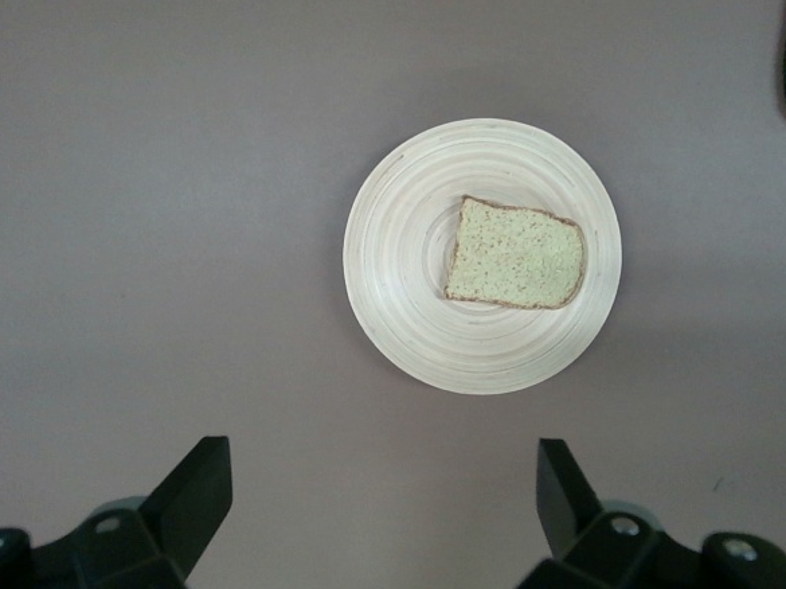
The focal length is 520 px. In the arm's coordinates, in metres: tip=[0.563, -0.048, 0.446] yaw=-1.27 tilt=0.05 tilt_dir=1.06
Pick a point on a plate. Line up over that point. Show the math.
Plate: pixel (468, 347)
Going straight down, the gripper lands at: (422, 307)
Error right in the picture ≈ 0.052 m
Error up in the picture ≈ -0.046 m
Picture right, in the arm's axes = (cos(yaw), sin(yaw)) = (cos(-1.27), sin(-1.27)) = (0.296, -0.955)
Picture up, in the arm's axes = (-sin(yaw), cos(yaw)) = (0.955, 0.296)
Move = error right × picture right + error up × picture up = 0.052 × (0.296, -0.955) + (-0.046) × (0.955, 0.296) = (-0.029, -0.063) m
Target = tip + move = (0.563, -0.048) + (-0.029, -0.063) = (0.534, -0.111) m
Length of the move = √((-0.029)² + (-0.063)²) = 0.069 m
Lined up already (within 0.02 m)? 0.069 ≥ 0.02, so no
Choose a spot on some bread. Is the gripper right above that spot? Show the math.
Bread: pixel (517, 258)
Going straight down, the gripper lands at: (422, 307)
Error right in the picture ≈ 0.106 m
Error up in the picture ≈ 0.054 m
Picture right, in the arm's axes = (cos(yaw), sin(yaw)) = (cos(-1.27), sin(-1.27)) = (0.296, -0.955)
Picture up, in the arm's axes = (-sin(yaw), cos(yaw)) = (0.955, 0.296)
Move = error right × picture right + error up × picture up = 0.106 × (0.296, -0.955) + 0.054 × (0.955, 0.296) = (0.083, -0.085) m
Target = tip + move = (0.563, -0.048) + (0.083, -0.085) = (0.646, -0.133) m
Length of the move = √(0.083² + (-0.085)²) = 0.119 m
Lined up (within 0.02 m)? 0.119 ≥ 0.02, so no
